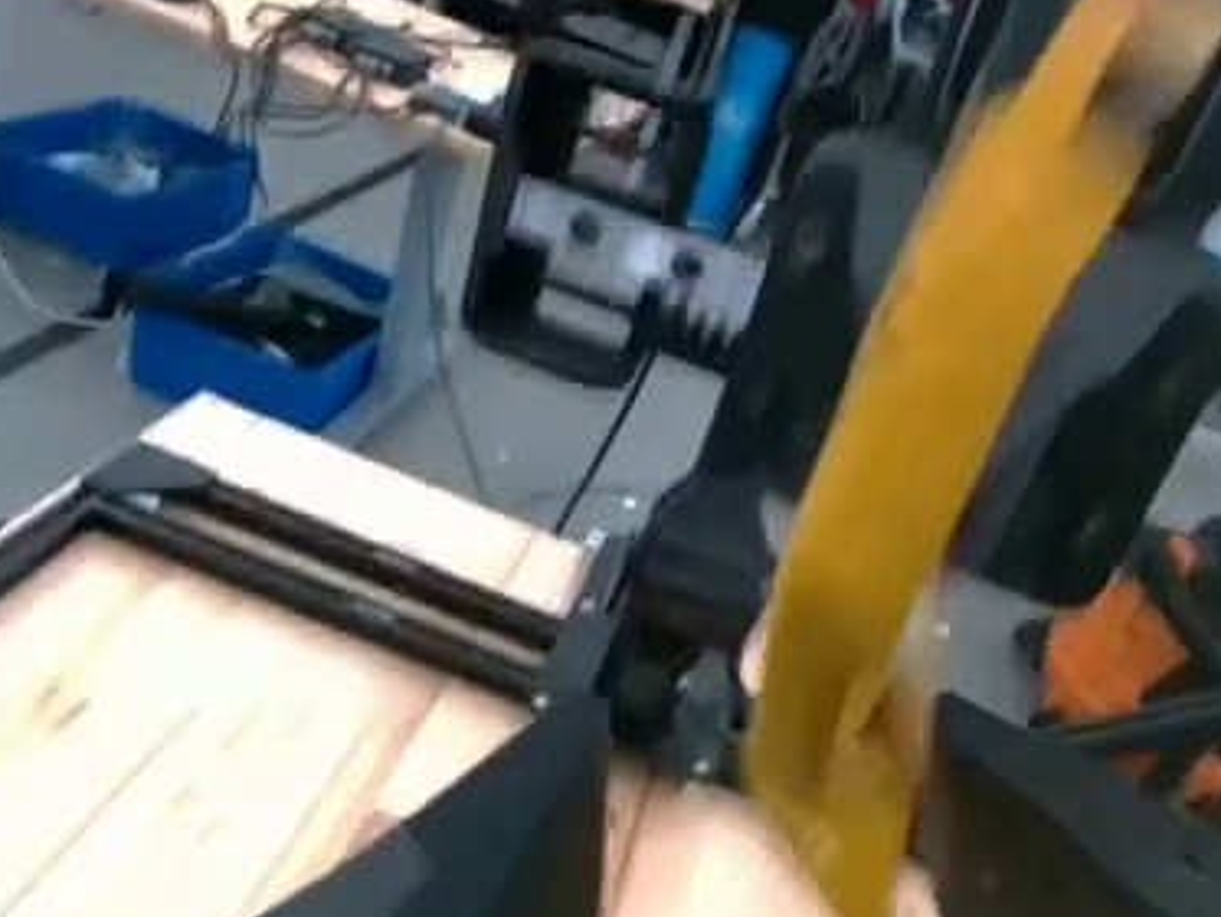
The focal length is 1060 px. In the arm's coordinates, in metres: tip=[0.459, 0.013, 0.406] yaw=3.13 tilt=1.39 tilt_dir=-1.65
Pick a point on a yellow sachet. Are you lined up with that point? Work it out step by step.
Yellow sachet: pixel (941, 486)
Spot straight below the gripper: (768, 748)
Gap right in the picture: about 0.004 m
Gap up in the picture: about 0.002 m
Picture right, in the arm's axes = (cos(yaw), sin(yaw)) = (cos(3.13), sin(3.13)) = (-1.000, 0.012)
Picture up, in the arm's axes = (-sin(yaw), cos(yaw)) = (-0.012, -1.000)
Move = gap right * picture right + gap up * picture up = 0.004 * (-1.000, 0.012) + 0.002 * (-0.012, -1.000) = (-0.004, -0.002) m
Target = tip + move = (0.459, 0.013) + (-0.004, -0.002) = (0.455, 0.011) m
Distance to move = sqrt((-0.004)^2 + (-0.002)^2) = 0.004 m
Lined up (within 0.02 m)? 0.004 < 0.02, so yes
